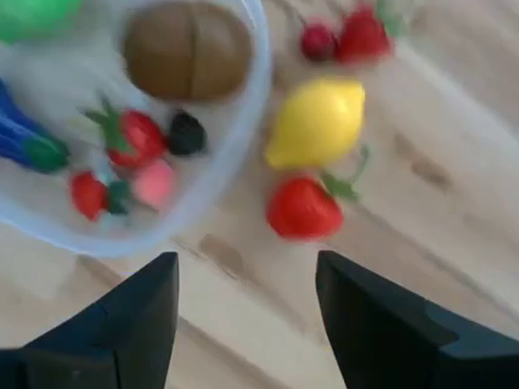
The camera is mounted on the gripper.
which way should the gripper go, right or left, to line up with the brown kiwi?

Left

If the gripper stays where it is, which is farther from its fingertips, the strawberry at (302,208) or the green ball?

The green ball

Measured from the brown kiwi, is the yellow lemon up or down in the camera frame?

Down

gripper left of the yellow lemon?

Yes

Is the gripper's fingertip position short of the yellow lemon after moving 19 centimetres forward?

No

